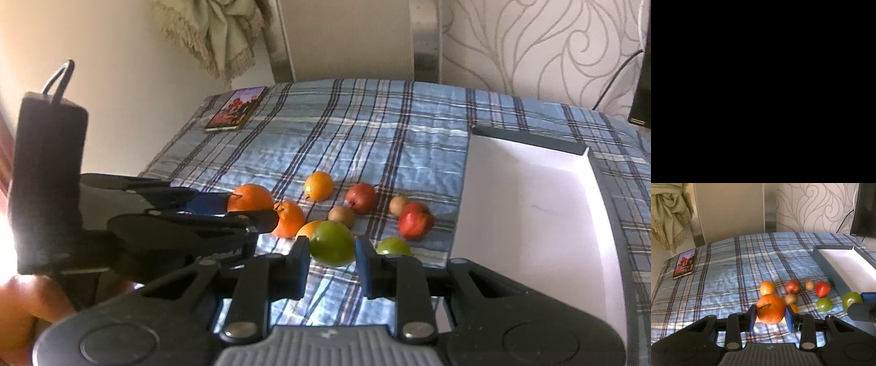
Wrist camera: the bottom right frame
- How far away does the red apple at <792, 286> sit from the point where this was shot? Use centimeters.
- Approximately 25.0 centimeters
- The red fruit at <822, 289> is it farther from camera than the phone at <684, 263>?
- No
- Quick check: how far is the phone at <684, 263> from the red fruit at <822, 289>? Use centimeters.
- Approximately 41.7 centimeters
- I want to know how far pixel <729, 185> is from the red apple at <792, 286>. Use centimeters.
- Approximately 45.9 centimeters
